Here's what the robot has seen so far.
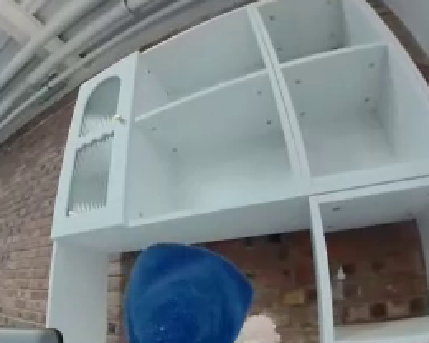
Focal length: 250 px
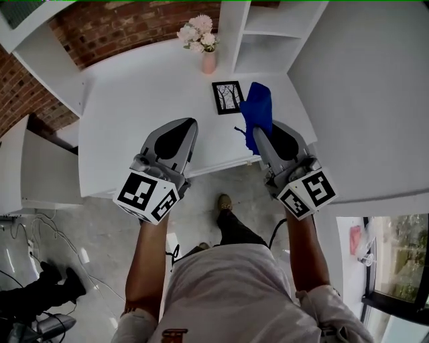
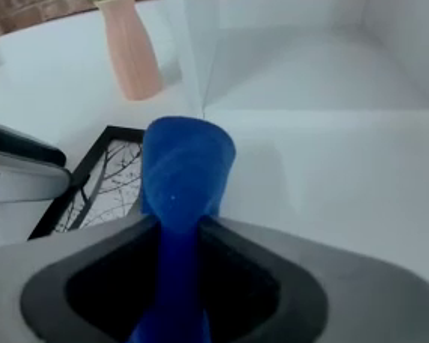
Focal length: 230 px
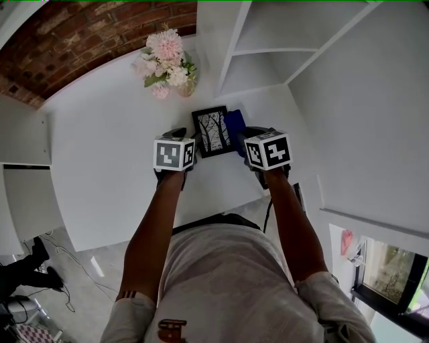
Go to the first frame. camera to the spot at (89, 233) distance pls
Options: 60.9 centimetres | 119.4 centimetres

60.9 centimetres

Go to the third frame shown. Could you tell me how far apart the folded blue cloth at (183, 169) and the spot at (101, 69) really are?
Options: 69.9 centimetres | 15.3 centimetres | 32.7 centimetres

32.7 centimetres

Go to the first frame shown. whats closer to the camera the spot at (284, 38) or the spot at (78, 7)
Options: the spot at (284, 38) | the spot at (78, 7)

the spot at (284, 38)

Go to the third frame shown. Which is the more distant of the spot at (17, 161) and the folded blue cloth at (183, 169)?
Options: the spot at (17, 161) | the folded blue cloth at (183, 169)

the spot at (17, 161)

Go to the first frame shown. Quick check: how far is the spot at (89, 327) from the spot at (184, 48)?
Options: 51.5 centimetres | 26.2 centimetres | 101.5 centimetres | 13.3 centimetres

101.5 centimetres

